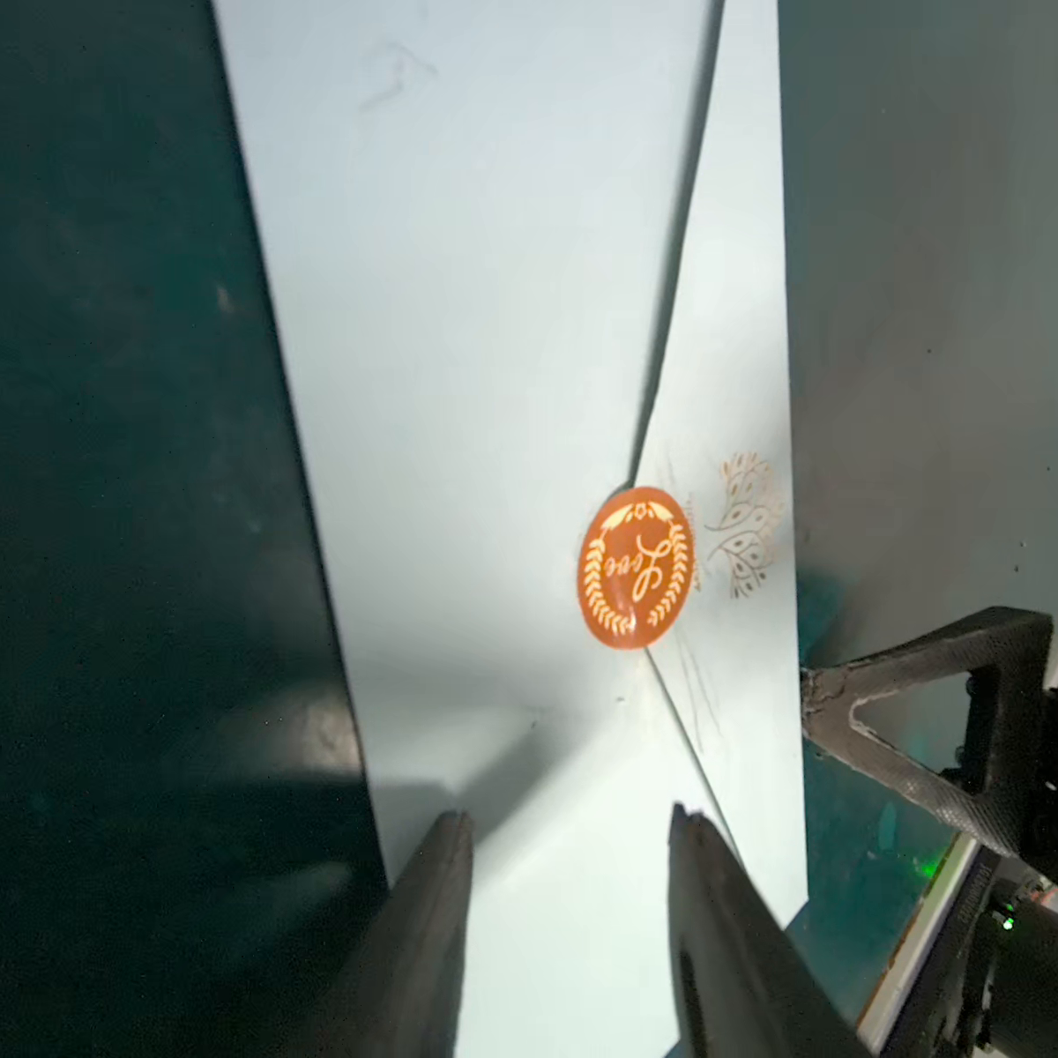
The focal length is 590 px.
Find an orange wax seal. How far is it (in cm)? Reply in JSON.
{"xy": [639, 541], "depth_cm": 11.5}
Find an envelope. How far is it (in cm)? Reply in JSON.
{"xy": [527, 266], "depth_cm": 9.3}
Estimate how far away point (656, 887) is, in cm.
12.7
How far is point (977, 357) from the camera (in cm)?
22.5
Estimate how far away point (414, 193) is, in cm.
8.1
